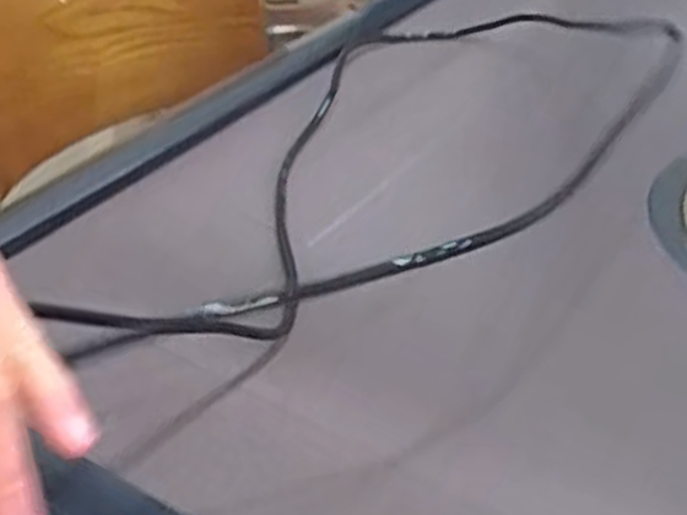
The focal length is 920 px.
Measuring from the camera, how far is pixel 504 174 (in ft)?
2.019

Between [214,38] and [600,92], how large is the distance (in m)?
0.526

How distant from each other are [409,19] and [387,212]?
0.294 metres

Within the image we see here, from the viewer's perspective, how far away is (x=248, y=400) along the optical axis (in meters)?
0.444

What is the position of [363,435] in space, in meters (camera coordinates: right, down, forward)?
(0.010, 0.083, 0.426)

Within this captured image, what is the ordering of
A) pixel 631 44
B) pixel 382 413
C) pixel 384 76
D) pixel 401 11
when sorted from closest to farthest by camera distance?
pixel 382 413 < pixel 631 44 < pixel 384 76 < pixel 401 11

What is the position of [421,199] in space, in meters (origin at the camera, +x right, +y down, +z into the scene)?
(0.051, -0.037, 0.595)

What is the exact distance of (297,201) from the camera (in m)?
0.582

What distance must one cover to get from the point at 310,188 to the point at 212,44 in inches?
19.15

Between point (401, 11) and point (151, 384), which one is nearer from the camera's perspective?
point (151, 384)

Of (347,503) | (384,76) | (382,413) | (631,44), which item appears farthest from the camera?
(384,76)

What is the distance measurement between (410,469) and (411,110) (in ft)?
1.191

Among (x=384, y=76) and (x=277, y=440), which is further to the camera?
(x=384, y=76)

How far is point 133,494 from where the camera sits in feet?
1.240

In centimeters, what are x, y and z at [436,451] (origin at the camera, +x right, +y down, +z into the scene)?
(4.2, 8.9, 41.8)

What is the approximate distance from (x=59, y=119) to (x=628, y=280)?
64.5 centimetres

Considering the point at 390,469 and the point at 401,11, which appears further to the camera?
the point at 401,11

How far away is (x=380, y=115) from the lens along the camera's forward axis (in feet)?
2.284

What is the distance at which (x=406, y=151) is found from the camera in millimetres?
657

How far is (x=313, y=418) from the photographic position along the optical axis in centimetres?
43.5

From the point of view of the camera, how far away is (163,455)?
0.414 m

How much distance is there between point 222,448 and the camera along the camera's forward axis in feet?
1.384

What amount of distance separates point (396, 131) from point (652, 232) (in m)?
0.205
